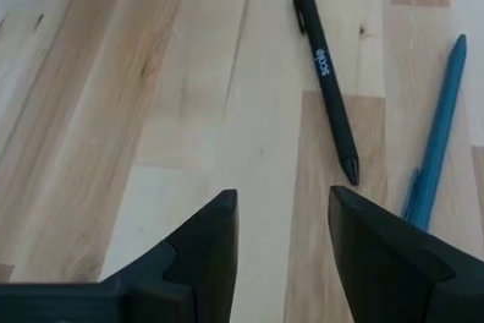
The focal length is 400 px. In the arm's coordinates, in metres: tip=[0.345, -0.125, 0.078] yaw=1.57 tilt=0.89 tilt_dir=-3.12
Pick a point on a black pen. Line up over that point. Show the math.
Black pen: pixel (304, 3)
Spot straight below the gripper: (271, 274)
Error right in the picture ~ 0.027 m
Error up in the picture ~ 0.165 m
Picture right, in the arm's axes = (cos(yaw), sin(yaw)) = (cos(1.57), sin(1.57)) = (0.001, 1.000)
Picture up, in the arm's axes = (-sin(yaw), cos(yaw)) = (-1.000, 0.001)
Move = error right * picture right + error up * picture up = 0.027 * (0.001, 1.000) + 0.165 * (-1.000, 0.001) = (-0.165, 0.027) m
New position = tip + move = (0.345, -0.125) + (-0.165, 0.027) = (0.180, -0.098) m
Length of the move = sqrt((-0.165)**2 + 0.027**2) = 0.167 m
Lined up already (within 0.02 m)? 0.167 >= 0.02, so no
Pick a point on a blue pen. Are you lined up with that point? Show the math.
Blue pen: pixel (424, 185)
Spot straight below the gripper: (271, 274)
Error right in the picture ~ 0.077 m
Error up in the picture ~ 0.040 m
Picture right, in the arm's axes = (cos(yaw), sin(yaw)) = (cos(1.57), sin(1.57)) = (0.001, 1.000)
Picture up, in the arm's axes = (-sin(yaw), cos(yaw)) = (-1.000, 0.001)
Move = error right * picture right + error up * picture up = 0.077 * (0.001, 1.000) + 0.040 * (-1.000, 0.001) = (-0.040, 0.077) m
New position = tip + move = (0.345, -0.125) + (-0.040, 0.077) = (0.305, -0.048) m
Length of the move = sqrt((-0.040)**2 + 0.077**2) = 0.087 m
Lined up (within 0.02 m)? 0.087 >= 0.02, so no
